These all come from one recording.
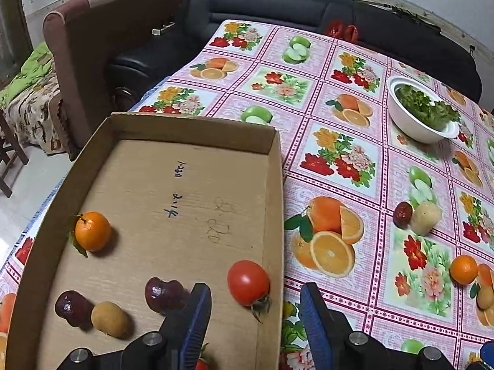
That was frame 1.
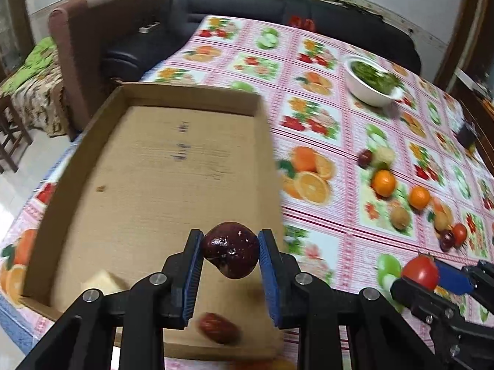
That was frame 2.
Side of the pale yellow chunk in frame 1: right.
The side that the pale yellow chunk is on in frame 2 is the left.
